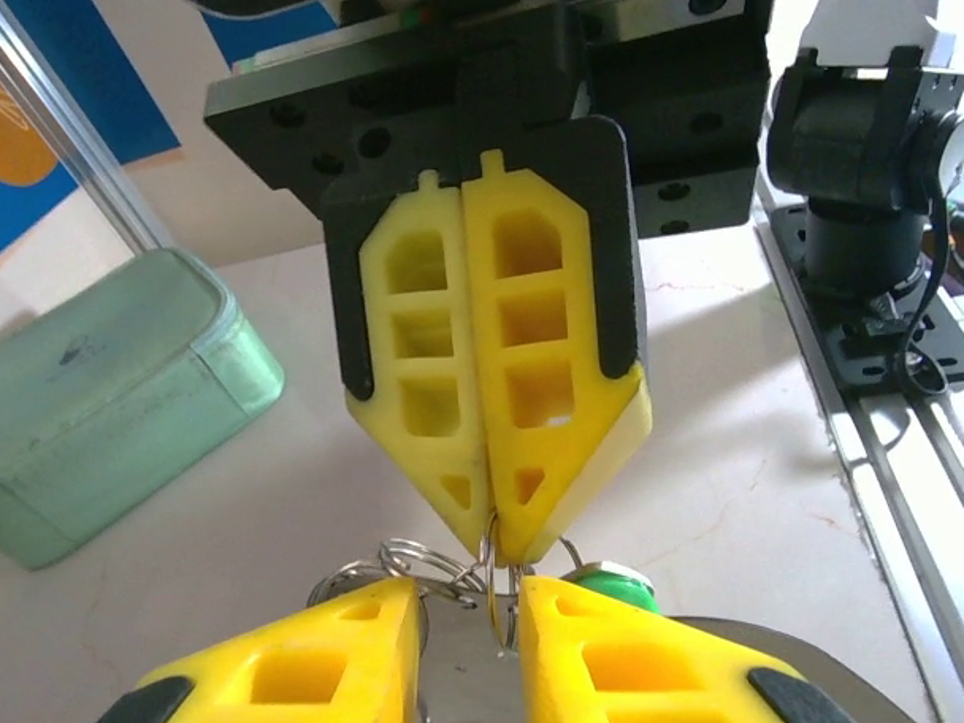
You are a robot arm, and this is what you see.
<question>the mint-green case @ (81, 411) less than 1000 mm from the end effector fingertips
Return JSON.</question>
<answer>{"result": true}</answer>
